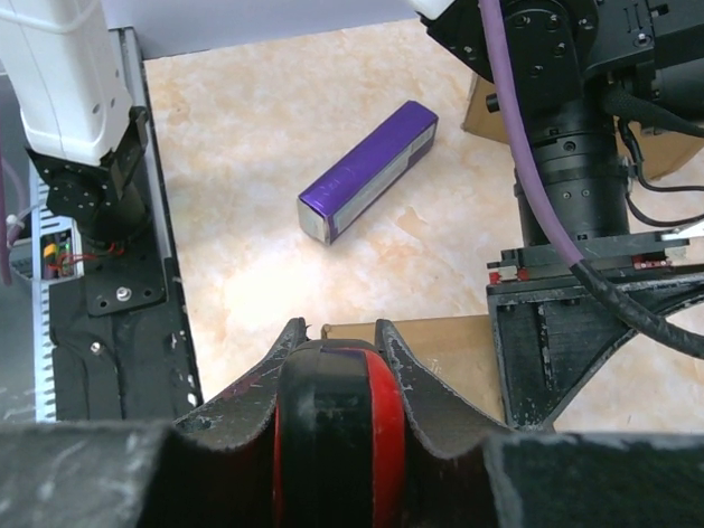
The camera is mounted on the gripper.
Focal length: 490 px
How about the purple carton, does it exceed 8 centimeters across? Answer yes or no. No.
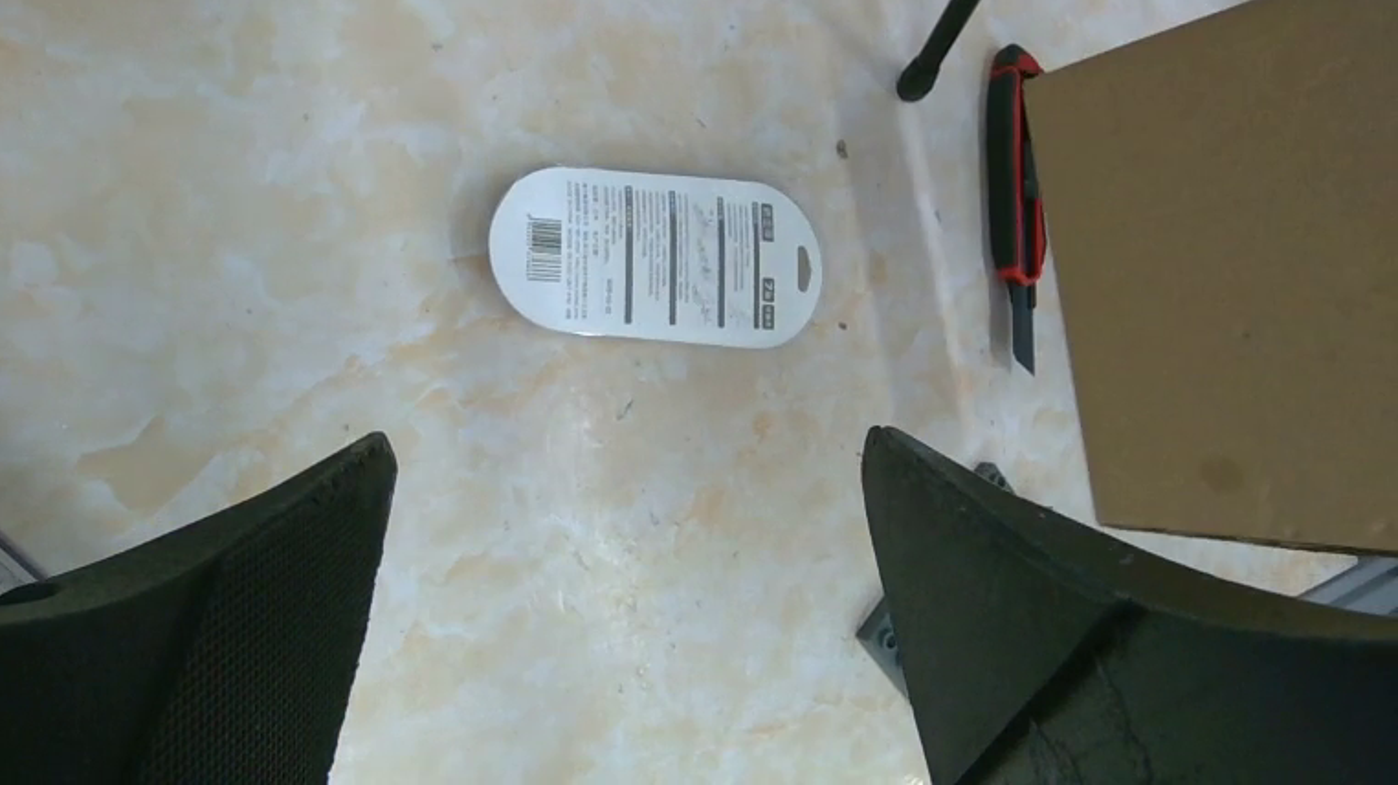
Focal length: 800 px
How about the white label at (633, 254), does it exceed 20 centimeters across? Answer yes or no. No.
